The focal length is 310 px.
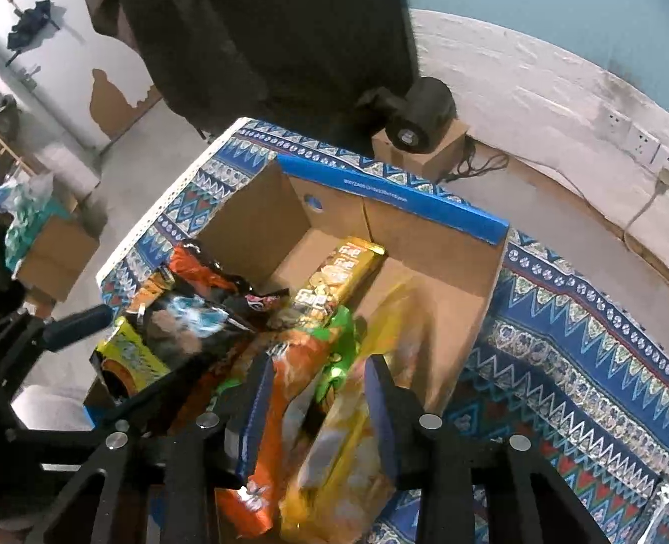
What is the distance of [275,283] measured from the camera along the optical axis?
1.107ft

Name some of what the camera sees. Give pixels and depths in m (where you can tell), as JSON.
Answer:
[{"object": "blurred yellow bag", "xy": [355, 444]}, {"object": "orange-and-green bag", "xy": [290, 379], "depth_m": 0.184}, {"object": "silver wrapper", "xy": [654, 523]}, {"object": "box", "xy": [460, 289], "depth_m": 0.281}]

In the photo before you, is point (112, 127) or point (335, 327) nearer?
point (335, 327)

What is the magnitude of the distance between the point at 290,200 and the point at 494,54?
2.109 ft

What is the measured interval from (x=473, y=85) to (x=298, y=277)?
2.332 feet

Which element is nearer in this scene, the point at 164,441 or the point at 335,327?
the point at 164,441

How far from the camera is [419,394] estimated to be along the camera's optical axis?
0.25m

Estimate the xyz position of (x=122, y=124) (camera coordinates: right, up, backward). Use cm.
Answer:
(-155.8, 113.9, -170.7)

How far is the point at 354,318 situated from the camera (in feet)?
0.97

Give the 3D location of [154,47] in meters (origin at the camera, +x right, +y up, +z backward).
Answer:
(-0.345, 0.455, -0.408)

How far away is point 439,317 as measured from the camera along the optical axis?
10.81 inches

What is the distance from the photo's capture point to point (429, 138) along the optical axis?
2.183ft

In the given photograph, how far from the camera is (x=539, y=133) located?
602 mm

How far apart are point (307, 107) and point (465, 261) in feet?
1.63

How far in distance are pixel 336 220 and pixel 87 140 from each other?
2358 mm

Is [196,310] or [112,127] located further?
[112,127]

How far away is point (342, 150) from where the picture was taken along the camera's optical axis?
15.23 inches

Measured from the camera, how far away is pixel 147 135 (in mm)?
1523
